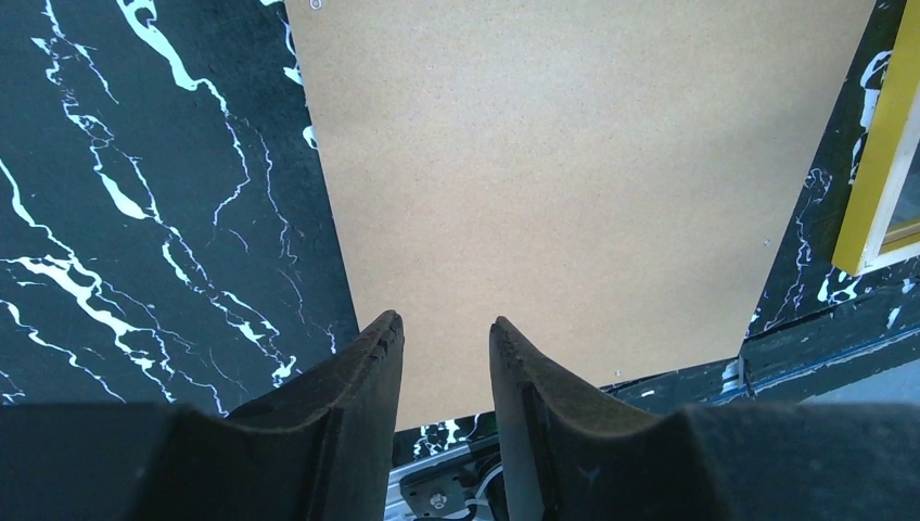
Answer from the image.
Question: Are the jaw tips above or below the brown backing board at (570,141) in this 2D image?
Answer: The jaw tips appear below the brown backing board at (570,141) in the 2D image.

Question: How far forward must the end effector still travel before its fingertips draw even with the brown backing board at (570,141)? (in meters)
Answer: Around 0.134 m to go.

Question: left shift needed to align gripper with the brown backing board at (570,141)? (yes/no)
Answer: no

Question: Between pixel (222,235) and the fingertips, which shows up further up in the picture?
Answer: In the picture, pixel (222,235) appears further up.

